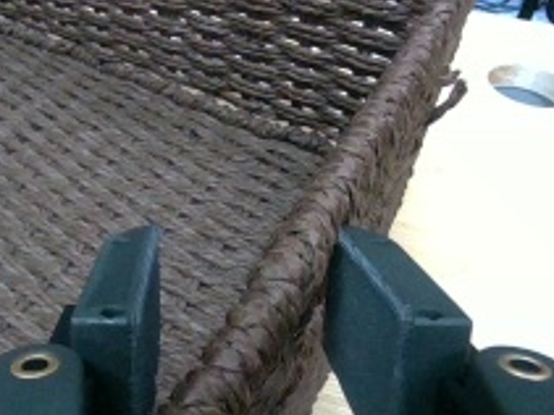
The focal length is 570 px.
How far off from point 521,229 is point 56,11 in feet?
0.872

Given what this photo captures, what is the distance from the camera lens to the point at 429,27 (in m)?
0.140

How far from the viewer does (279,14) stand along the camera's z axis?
0.261 meters

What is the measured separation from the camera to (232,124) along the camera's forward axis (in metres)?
0.299

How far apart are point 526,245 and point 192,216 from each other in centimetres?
14.9

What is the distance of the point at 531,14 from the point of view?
0.960 metres

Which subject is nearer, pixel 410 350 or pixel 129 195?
pixel 410 350

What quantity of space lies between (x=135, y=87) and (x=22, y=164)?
7.8 cm

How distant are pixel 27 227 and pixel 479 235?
20.4 cm

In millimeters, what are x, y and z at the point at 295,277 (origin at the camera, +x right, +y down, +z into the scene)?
(2, 9, 78)

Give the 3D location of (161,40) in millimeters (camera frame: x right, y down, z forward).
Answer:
(-60, -85, 294)

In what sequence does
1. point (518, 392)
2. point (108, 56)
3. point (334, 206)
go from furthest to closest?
1. point (108, 56)
2. point (334, 206)
3. point (518, 392)

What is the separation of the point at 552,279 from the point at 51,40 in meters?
0.287

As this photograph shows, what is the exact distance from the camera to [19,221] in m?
0.243

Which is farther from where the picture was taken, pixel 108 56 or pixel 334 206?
pixel 108 56

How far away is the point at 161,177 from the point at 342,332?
19.5cm

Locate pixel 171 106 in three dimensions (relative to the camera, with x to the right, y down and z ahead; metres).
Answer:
(-0.057, -0.054, 0.305)

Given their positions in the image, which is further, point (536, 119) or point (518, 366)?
point (536, 119)

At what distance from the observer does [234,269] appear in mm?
235

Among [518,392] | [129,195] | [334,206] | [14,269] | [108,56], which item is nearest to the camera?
[518,392]

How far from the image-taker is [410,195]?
289mm

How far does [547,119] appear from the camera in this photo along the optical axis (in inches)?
13.73

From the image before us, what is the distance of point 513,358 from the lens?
0.237ft
